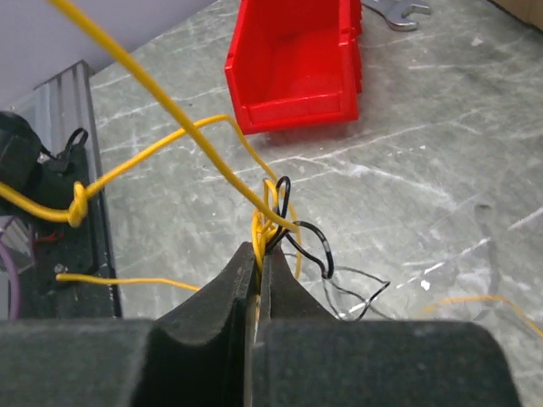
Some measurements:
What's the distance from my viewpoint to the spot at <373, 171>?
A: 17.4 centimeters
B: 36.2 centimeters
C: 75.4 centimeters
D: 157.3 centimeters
B
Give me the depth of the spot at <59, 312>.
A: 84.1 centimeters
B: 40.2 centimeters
B
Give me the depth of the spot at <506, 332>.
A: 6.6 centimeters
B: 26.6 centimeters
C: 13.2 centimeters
B
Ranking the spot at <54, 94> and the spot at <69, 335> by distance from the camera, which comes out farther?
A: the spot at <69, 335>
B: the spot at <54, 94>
B
